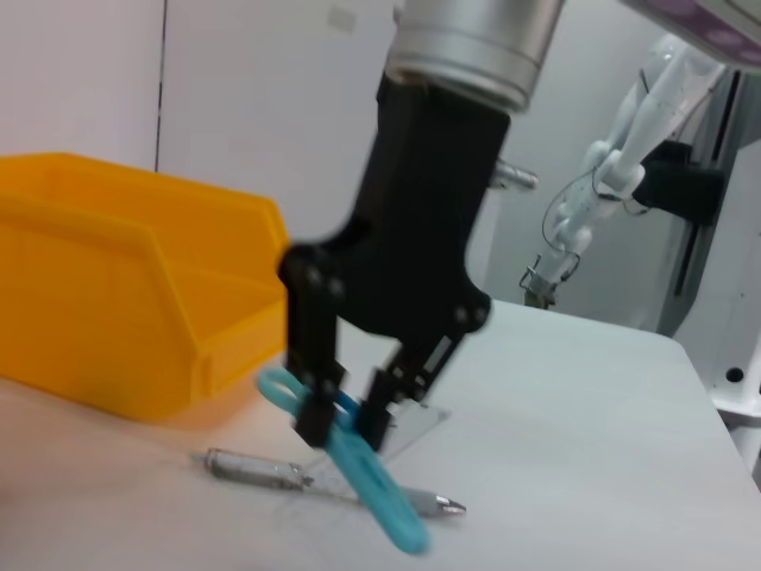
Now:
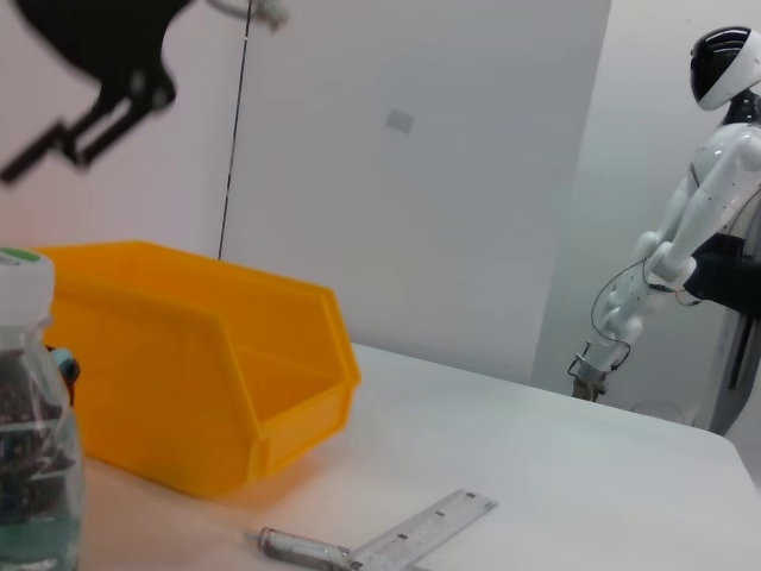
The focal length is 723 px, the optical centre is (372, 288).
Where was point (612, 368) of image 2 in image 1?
[562, 279]
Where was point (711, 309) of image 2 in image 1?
[658, 218]
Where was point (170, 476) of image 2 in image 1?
[108, 400]
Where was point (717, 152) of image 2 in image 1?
[667, 56]
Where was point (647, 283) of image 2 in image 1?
[596, 193]
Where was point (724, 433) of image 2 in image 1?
[672, 336]
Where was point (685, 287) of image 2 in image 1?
[633, 195]
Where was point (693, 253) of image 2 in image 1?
[642, 161]
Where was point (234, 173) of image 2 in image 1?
[166, 80]
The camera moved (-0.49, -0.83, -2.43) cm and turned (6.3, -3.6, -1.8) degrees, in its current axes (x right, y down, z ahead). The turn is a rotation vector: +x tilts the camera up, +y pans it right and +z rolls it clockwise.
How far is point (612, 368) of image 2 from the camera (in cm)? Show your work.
Same point in image 1: (562, 279)
Lens distortion: small
With the camera's turn undone = (562, 279) rotated by (-6.3, 3.6, 1.8) degrees = (612, 366)
Parallax in y = 366 - 368 = -2 px, too small to triangulate
Estimated depth ~ 190.8 cm
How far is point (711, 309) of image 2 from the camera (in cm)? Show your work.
Same point in image 1: (658, 218)
Lens distortion: small
With the camera's turn undone = (658, 218) rotated by (-6.3, 3.6, 1.8) degrees = (712, 307)
Parallax in y = 307 - 309 = -2 px, too small to triangulate
Estimated depth ~ 210.0 cm
